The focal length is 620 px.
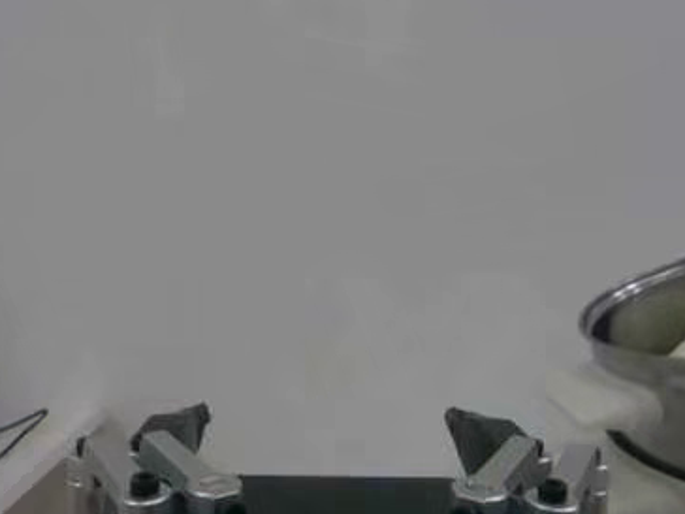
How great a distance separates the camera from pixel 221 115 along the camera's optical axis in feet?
2.344

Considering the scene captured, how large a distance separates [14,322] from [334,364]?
0.402m

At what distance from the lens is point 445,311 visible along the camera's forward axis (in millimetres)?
722

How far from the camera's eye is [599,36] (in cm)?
69.1

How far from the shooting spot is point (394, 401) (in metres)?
0.733

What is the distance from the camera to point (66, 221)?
28.86 inches

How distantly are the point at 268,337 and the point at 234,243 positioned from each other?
0.118 m

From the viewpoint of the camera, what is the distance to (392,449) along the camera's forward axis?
73.7 cm

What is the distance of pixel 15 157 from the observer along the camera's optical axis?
28.73 inches

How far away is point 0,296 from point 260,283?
33.0 cm

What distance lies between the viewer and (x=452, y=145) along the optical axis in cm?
70.6

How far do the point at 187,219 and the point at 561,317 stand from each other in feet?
1.469

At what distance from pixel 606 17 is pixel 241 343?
0.547 m

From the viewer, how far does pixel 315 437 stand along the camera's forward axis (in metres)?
0.740

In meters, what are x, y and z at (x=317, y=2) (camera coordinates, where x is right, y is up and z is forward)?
(-0.030, 0.285, 0.700)

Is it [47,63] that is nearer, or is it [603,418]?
[603,418]

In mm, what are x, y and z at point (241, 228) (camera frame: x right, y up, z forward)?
(-119, 33, 724)

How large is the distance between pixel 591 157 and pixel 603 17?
0.150m

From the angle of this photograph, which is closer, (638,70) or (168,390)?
(638,70)

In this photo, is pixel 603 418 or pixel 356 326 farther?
pixel 356 326

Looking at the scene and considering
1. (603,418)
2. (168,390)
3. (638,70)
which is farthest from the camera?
(168,390)

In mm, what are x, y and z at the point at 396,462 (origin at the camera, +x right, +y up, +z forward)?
(63, -245, 739)

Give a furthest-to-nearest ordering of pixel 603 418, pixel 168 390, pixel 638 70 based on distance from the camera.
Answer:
pixel 168 390, pixel 638 70, pixel 603 418
